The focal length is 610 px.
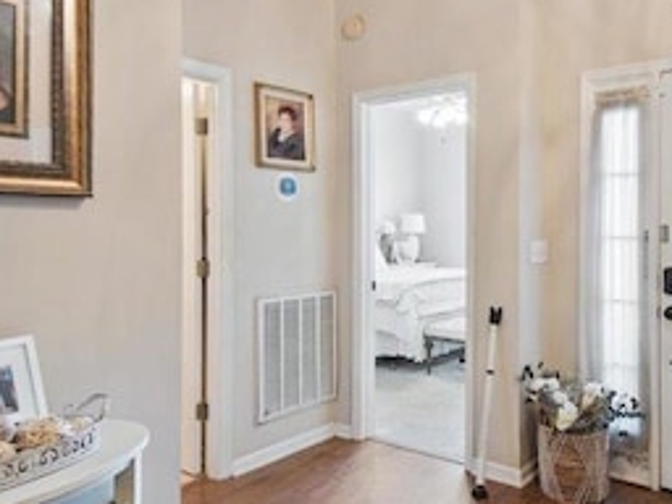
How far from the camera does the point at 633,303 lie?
2.84 metres

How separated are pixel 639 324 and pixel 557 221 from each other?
697 millimetres

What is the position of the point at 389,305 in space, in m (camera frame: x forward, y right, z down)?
(5.67, 0.58, 0.50)

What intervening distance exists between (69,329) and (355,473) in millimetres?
1922

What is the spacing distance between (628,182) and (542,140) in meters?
0.53

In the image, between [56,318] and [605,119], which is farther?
[605,119]

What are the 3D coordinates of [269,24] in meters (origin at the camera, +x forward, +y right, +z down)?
(3.59, -0.30, -1.27)

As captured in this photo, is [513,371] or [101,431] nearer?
[101,431]

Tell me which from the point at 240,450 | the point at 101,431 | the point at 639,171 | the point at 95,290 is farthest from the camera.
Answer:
the point at 240,450

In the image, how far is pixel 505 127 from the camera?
304 centimetres

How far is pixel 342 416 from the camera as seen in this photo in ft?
13.0

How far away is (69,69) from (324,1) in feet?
7.65

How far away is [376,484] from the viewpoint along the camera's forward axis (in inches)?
126

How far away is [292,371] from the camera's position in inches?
146

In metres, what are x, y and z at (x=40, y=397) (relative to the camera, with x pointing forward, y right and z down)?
(1.74, -0.69, 0.36)

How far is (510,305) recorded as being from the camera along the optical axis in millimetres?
3054

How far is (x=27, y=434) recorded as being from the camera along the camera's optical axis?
1.49 metres

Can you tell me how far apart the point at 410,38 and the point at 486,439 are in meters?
2.28

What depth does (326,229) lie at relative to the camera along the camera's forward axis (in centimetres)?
389

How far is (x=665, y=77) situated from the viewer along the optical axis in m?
2.66

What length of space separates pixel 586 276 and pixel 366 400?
63.8 inches

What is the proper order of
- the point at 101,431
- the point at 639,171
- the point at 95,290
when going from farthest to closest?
the point at 639,171 > the point at 95,290 > the point at 101,431

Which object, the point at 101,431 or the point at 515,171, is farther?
the point at 515,171
